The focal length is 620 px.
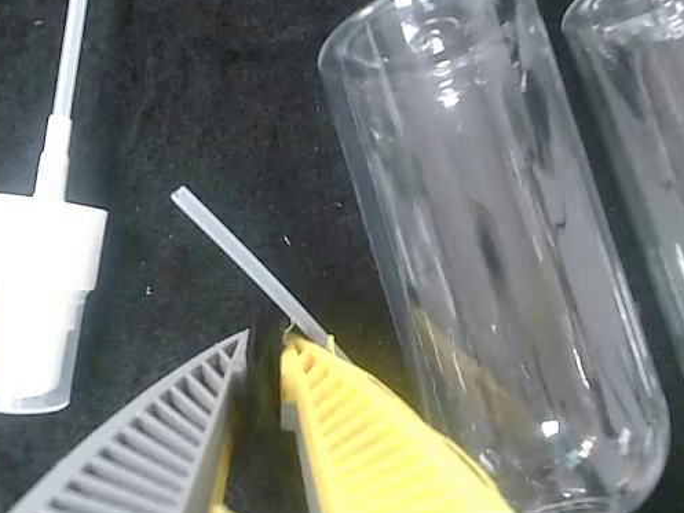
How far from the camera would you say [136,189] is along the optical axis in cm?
14.4

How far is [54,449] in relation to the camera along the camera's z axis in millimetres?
137

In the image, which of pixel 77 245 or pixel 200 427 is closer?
pixel 200 427

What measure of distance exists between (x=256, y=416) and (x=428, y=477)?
0.052 m

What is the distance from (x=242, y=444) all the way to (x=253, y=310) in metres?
0.030

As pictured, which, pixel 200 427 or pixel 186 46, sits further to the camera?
pixel 186 46

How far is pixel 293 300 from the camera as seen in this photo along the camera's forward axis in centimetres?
14.1

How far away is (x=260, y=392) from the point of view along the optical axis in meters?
0.135

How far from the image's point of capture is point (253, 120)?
0.147 metres

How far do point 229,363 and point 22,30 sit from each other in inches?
3.90

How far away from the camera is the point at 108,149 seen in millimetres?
146

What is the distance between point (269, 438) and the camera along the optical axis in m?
0.135

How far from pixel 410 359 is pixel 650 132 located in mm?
67

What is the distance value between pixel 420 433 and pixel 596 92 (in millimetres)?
82

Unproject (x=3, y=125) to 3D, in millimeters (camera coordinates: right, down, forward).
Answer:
(-80, -31, 146)

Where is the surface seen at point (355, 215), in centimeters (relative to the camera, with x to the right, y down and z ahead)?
(0.3, -0.9, 14.4)

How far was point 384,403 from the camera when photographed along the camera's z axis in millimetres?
109

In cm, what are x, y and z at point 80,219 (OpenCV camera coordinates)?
(-5.5, -0.8, 13.1)

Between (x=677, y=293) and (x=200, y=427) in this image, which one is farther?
(x=677, y=293)

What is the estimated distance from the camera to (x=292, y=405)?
0.396ft
